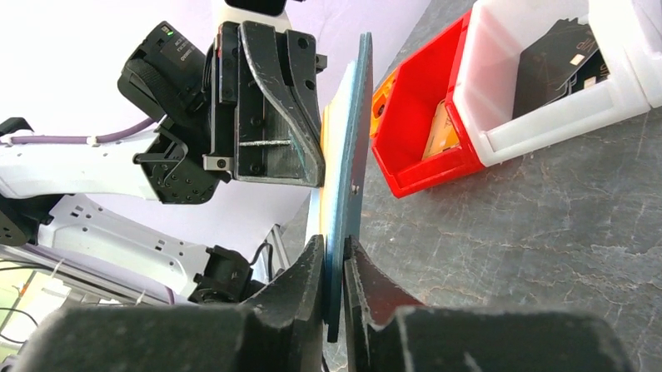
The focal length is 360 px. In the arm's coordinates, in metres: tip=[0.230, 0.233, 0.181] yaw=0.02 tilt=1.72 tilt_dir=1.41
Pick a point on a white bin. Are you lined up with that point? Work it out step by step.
White bin: pixel (510, 22)
Going straight down, the gripper lands at: (558, 370)
Offset right in the picture ≈ 0.133 m, ignoring height (the point only appears left of the landing spot because of the viewpoint)
Offset up in the picture ≈ 0.296 m
Picture right, in the arm's axes = (cos(yaw), sin(yaw)) = (cos(0.02), sin(0.02)) = (1.000, 0.020)
Picture up, in the arm's axes = (-sin(yaw), cos(yaw)) = (-0.020, 1.000)
Move = offset right · picture right + offset up · picture up = 0.133 · (1.000, 0.020) + 0.296 · (-0.020, 1.000) = (0.127, 0.299) m
Goal = tip + move = (0.230, 0.233) + (0.127, 0.299) = (0.357, 0.532) m
Length of the move = √(0.127² + 0.299²) = 0.325 m
Lined up (within 0.02 m)? 0.325 ≥ 0.02, so no
